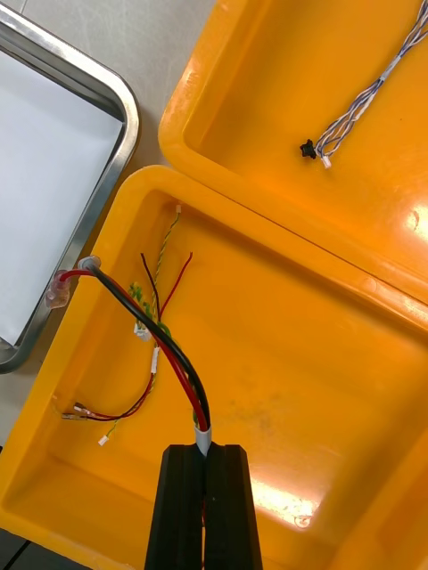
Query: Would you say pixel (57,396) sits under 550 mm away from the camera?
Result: yes
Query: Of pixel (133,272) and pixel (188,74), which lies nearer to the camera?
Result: pixel (188,74)
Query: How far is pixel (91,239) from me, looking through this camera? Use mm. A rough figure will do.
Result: 275
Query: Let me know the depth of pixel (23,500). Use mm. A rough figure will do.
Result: 288
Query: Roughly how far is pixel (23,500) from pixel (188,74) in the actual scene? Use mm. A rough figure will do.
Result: 344
